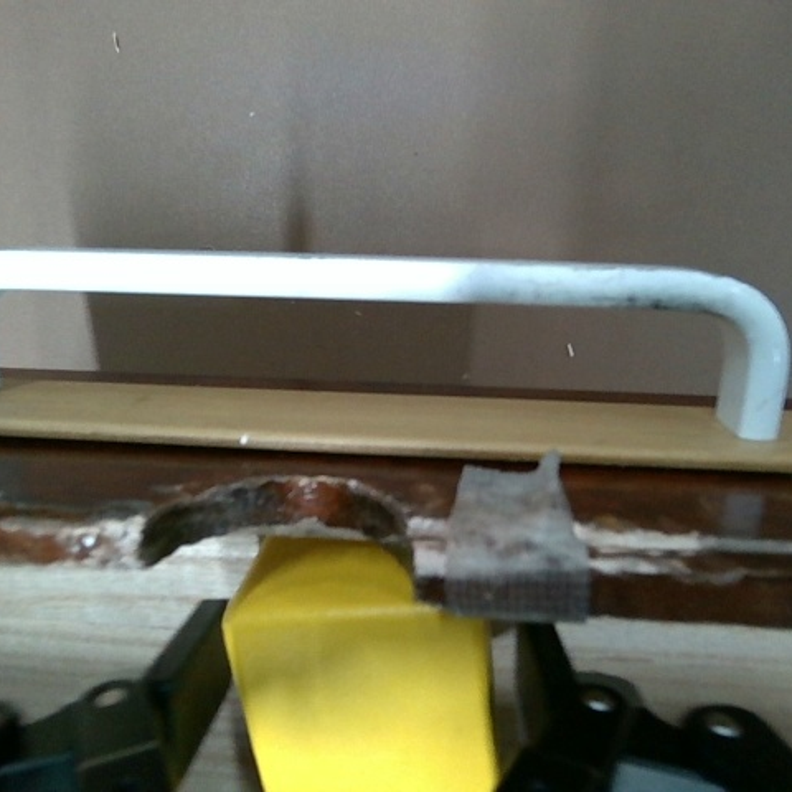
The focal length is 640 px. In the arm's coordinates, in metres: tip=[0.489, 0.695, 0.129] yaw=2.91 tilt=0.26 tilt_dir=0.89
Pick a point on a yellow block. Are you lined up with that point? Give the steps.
Yellow block: pixel (363, 683)
Going straight down, the gripper lands at: (379, 630)
Error right in the image ≈ 0.004 m
Error up in the image ≈ 0.017 m, ignoring height (the point only appears below the landing spot because of the viewpoint)
Image right, in the arm's axes = (cos(yaw), sin(yaw)) = (cos(2.91), sin(2.91)) = (-0.973, 0.230)
Image up, in the arm's axes = (-sin(yaw), cos(yaw)) = (-0.230, -0.973)
Move = error right × image right + error up × image up = 0.004 × (-0.973, 0.230) + 0.017 × (-0.230, -0.973) = (-0.008, -0.016) m
New position = tip + move = (0.489, 0.695) + (-0.008, -0.016) = (0.481, 0.679) m
Length of the move = √((-0.008)² + (-0.016)²) = 0.018 m
Lined up (within 0.02 m)? 0.018 < 0.02, so yes
